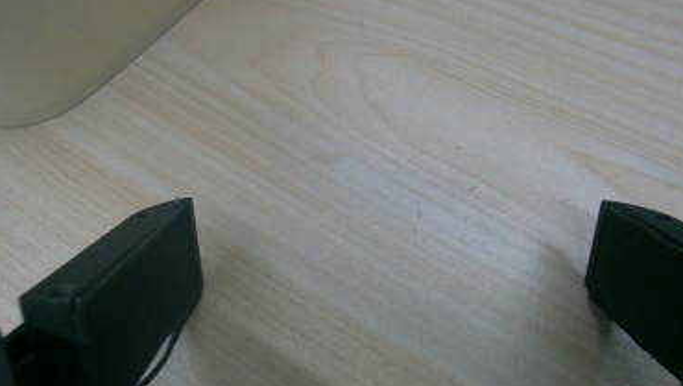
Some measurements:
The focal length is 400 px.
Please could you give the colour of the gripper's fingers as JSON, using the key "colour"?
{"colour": "black"}
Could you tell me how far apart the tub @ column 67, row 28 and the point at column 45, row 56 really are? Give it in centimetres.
0.9 cm.
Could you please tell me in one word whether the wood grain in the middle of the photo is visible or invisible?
Visible
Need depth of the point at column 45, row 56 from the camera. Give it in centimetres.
10.7 cm.
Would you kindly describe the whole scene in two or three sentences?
The photo looks down at a pale surface with a wood-grain pattern and a few tiny dark specks. Two dark gripper fingers reach in from the lower left and right, with nothing between them. Part of a smooth, pale object with a rounded corner shows at the top left.
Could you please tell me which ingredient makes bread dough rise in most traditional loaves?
Yeast
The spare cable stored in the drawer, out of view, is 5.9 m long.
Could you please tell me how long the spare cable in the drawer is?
The spare cable is 5.9 m long.
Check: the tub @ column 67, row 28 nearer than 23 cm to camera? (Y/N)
Y.
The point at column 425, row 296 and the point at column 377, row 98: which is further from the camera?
The point at column 377, row 98.
